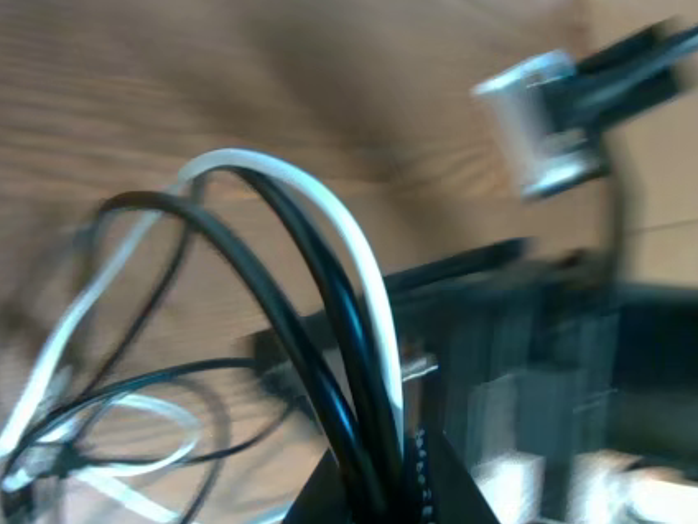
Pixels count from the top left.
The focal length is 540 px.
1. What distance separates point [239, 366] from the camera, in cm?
41.3
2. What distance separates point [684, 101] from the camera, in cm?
74.2
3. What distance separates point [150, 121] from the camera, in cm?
39.9
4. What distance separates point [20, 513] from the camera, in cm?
32.1
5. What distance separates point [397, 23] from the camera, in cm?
57.1
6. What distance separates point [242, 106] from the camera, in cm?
44.6
